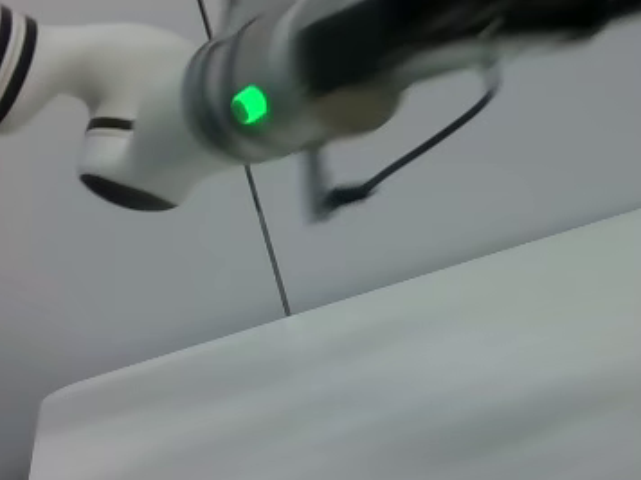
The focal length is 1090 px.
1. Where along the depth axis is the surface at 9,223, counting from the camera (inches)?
roughly 33.2 inches
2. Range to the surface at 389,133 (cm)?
roughly 88.7 centimeters
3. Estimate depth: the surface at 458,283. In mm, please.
roughly 850 millimeters
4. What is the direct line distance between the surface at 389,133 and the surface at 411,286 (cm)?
roughly 12.7 centimeters
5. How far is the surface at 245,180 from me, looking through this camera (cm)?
roughly 87.2 centimeters
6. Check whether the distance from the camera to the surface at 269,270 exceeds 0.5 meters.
yes
